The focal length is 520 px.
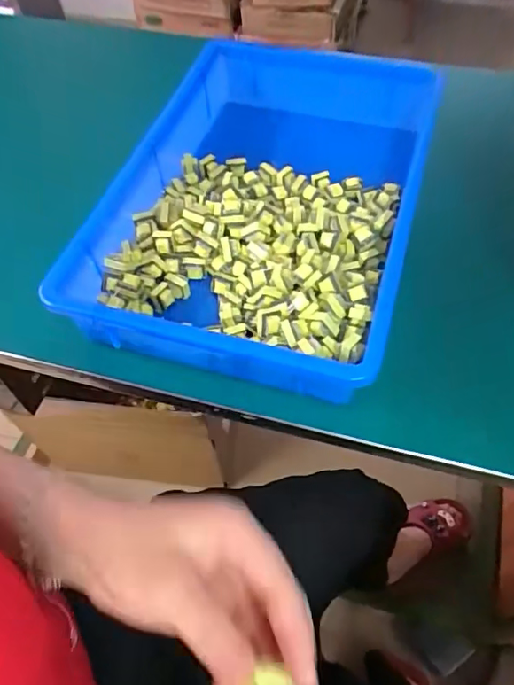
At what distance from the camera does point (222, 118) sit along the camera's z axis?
620 mm

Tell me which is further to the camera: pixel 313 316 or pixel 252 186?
pixel 252 186

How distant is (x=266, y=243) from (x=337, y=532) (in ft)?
1.699

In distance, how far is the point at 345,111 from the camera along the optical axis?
1.840ft

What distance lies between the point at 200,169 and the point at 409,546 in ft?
2.357

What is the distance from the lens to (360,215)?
449mm

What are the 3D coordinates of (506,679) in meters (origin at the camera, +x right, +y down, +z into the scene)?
(0.406, 0.549, 0.820)

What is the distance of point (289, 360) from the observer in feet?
1.102

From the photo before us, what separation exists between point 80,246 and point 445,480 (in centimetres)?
79.4

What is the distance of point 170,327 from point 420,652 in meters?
0.825

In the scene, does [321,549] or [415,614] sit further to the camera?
[415,614]

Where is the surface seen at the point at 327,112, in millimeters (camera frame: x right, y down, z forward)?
(75, -243, 568)

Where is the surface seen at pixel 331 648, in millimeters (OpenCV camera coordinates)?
(129, 529, 875)

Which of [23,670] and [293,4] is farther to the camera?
[293,4]

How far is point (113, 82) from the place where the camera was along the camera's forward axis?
83.5 centimetres

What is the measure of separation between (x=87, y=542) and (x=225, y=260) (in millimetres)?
256

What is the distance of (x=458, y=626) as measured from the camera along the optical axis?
86.9 centimetres

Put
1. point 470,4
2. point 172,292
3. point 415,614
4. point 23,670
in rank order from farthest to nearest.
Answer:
point 470,4
point 415,614
point 172,292
point 23,670

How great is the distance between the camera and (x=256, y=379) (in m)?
0.387

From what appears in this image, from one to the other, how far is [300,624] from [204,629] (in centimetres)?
4.2

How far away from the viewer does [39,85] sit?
3.215 ft

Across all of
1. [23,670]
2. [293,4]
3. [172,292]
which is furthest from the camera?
[293,4]

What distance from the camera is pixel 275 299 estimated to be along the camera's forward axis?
0.400m
